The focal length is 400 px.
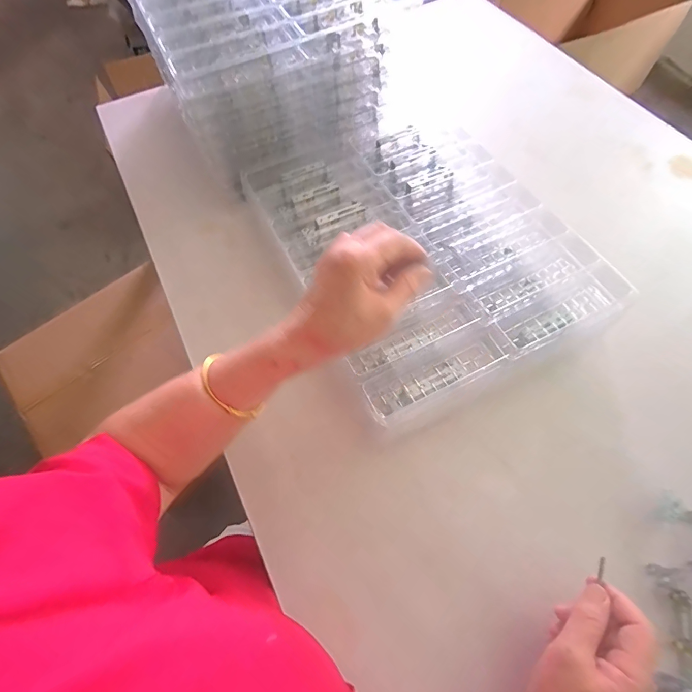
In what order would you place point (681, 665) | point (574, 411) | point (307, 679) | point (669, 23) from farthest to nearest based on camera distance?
point (669, 23) → point (574, 411) → point (681, 665) → point (307, 679)

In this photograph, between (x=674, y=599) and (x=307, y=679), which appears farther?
(x=674, y=599)

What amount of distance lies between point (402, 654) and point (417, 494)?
0.469 feet

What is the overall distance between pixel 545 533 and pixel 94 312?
0.963 metres

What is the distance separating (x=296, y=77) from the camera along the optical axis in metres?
0.535

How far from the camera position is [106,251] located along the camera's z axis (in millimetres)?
1812

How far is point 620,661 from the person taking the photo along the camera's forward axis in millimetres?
313

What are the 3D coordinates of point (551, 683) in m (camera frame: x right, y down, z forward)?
(0.164, 0.269, 0.315)

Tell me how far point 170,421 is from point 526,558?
14.64 inches

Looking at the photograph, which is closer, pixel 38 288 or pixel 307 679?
pixel 307 679

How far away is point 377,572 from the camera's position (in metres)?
0.406

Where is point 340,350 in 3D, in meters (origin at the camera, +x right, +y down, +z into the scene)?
(-0.005, 0.004, 0.326)

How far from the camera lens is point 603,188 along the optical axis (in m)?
0.646

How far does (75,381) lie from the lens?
33.03 inches

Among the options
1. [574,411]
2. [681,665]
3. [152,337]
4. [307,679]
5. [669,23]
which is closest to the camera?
[307,679]

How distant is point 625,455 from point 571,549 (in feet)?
0.425

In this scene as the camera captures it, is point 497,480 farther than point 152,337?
No

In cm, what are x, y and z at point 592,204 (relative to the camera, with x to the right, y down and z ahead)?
(39.4, -22.6, 63.1)

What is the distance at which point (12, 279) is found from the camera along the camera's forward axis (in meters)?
1.796

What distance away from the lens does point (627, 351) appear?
51.5 centimetres

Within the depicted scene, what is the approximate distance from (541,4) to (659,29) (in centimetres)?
50.4

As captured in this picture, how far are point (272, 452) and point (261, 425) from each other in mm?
35

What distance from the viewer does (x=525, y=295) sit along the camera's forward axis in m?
0.483
